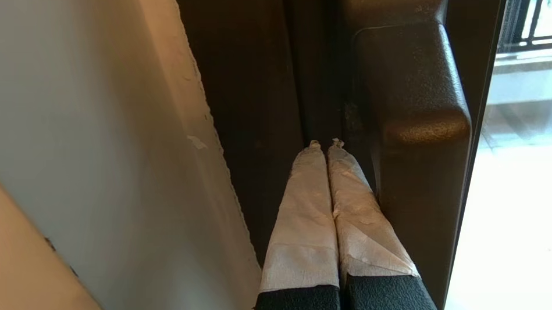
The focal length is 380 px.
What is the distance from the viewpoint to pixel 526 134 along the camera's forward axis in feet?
5.447

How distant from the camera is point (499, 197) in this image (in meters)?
1.432

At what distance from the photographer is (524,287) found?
3.768 ft

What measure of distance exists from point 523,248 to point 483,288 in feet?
0.769

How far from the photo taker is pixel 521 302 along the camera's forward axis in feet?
3.658

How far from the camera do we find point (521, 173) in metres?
1.506

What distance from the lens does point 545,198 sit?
1.392 m

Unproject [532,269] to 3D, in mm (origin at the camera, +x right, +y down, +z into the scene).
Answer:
(847, 379, 1192)

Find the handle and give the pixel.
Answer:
[415,109]

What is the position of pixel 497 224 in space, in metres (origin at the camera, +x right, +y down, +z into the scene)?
(0.809, 0.256, 1.340)

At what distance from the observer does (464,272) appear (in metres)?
1.215

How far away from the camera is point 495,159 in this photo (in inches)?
62.17
